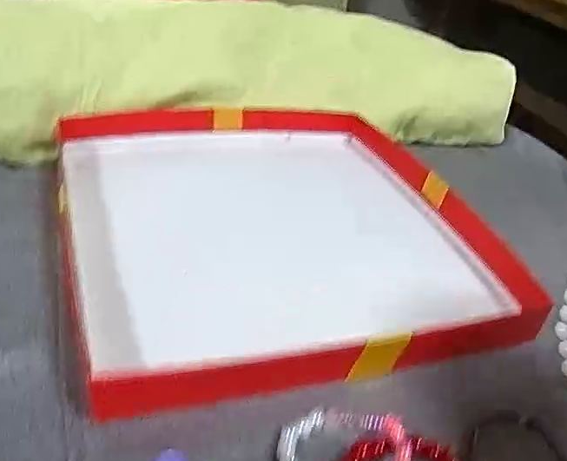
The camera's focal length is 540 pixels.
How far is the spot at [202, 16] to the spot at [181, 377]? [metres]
0.386 metres
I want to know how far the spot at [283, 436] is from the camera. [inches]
8.3 inches
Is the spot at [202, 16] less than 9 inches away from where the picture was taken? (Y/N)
N
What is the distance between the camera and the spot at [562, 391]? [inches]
10.8 inches
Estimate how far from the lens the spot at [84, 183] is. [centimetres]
35.4 centimetres
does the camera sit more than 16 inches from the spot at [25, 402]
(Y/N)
N
